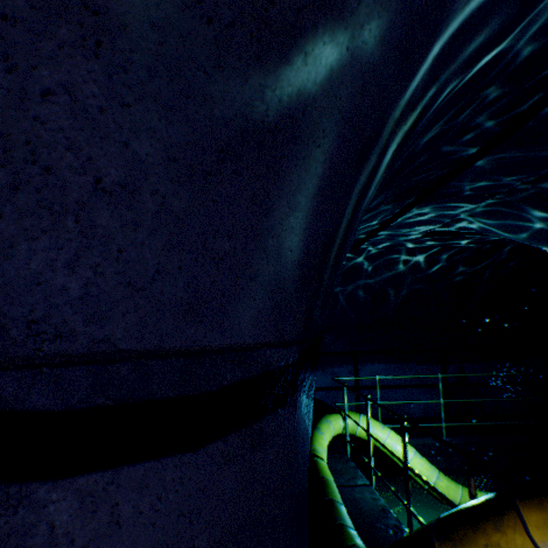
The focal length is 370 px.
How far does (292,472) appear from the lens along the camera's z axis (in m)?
1.20

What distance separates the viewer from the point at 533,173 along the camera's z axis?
413 cm

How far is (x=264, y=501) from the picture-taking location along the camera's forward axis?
1.01 meters

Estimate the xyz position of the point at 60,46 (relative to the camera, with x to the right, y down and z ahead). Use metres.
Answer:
(-0.31, -0.33, 0.53)

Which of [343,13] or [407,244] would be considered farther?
[407,244]

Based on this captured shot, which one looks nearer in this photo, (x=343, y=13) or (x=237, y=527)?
(x=343, y=13)

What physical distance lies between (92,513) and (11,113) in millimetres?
705

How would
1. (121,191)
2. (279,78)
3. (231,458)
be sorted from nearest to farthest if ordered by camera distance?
(121,191) → (279,78) → (231,458)

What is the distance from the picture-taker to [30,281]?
1.89 ft

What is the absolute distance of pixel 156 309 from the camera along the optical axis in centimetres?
72

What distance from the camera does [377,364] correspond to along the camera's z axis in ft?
29.8

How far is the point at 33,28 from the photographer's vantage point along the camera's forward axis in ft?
1.67

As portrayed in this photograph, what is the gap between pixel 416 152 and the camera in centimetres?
270

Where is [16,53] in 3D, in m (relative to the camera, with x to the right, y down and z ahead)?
(-0.36, -0.31, 0.51)

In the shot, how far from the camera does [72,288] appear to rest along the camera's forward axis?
61cm

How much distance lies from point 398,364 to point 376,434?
2.85m

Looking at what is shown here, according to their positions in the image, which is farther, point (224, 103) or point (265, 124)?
point (265, 124)

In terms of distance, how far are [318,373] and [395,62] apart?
8.47 metres

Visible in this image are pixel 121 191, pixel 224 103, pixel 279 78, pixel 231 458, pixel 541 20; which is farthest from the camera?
pixel 541 20

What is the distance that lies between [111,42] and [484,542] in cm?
258

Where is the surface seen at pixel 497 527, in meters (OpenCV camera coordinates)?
(1.13, 1.30, 1.95)

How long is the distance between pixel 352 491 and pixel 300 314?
16.5ft

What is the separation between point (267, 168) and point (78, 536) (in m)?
0.83
